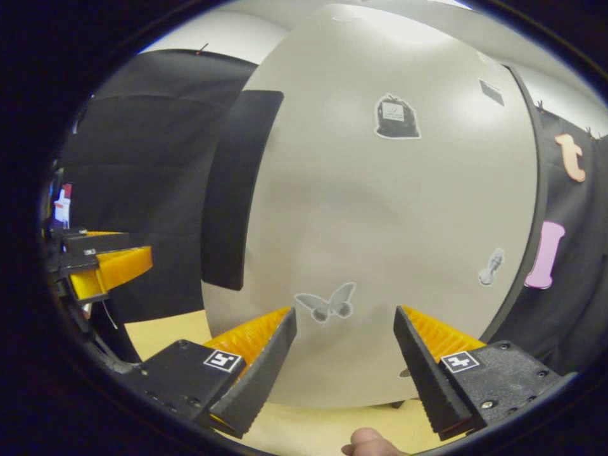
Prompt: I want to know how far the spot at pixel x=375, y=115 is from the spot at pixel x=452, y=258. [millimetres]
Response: 163 millimetres

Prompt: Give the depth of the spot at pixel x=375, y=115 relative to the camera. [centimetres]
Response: 14.0 centimetres

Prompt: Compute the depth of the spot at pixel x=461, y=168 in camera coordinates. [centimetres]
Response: 13.7 centimetres

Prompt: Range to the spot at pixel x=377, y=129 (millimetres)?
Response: 142 millimetres

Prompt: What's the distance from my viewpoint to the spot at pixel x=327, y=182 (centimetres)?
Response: 15.1 centimetres

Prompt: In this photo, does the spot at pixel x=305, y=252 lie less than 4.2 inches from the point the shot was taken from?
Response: no

